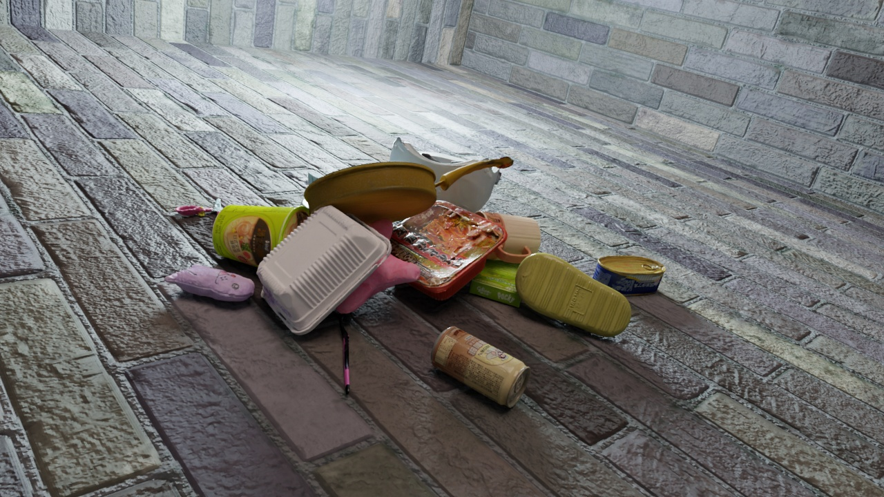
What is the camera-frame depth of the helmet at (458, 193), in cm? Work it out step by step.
Opposite edges: (389, 157), (492, 191)
Real size parallel to the image plane: about 22.0 cm
Size in the image = sqrt((492 - 389)^2 + (191 - 157)^2) = 108 px
Focal length: about 630 px
Distance = focal length * real size / size in the image = 630 * 22.0 / 108 = 128.3 cm
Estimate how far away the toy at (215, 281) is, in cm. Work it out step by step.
Opposite edges: (169, 275), (252, 295)
Real size parallel to the image plane: about 11.6 cm
Size in the image = sqrt((252 - 169)^2 + (295 - 275)^2) = 85 px
Distance = focal length * real size / size in the image = 630 * 11.6 / 85 = 86.0 cm
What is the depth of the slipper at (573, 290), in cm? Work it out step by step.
Opposite edges: (518, 267), (625, 329)
Real size parallel to the image plane: about 19.7 cm
Size in the image = sqrt((625 - 518)^2 + (329 - 267)^2) = 124 px
Distance = focal length * real size / size in the image = 630 * 19.7 / 124 = 100.1 cm
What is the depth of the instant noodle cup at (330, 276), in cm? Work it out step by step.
Opposite edges: (276, 315), (368, 225)
Real size parallel to the image plane: about 17.2 cm
Size in the image = sqrt((368 - 276)^2 + (315 - 225)^2) = 129 px
Distance = focal length * real size / size in the image = 630 * 17.2 / 129 = 84.0 cm
